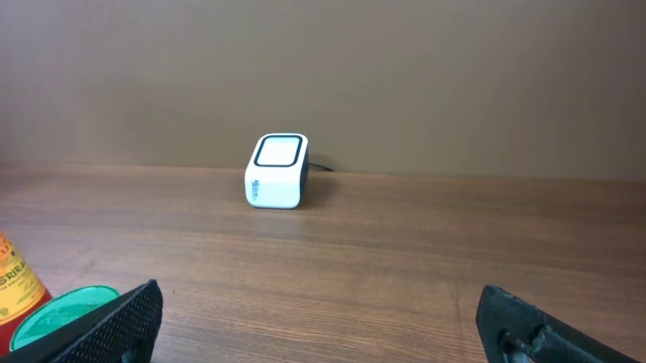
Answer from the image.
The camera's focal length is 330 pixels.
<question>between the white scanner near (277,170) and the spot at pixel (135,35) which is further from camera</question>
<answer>the spot at pixel (135,35)</answer>
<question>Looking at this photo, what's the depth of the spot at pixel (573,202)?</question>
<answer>501 mm</answer>
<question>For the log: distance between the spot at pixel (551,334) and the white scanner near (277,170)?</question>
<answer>464 mm</answer>
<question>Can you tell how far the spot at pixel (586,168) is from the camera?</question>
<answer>559 mm</answer>
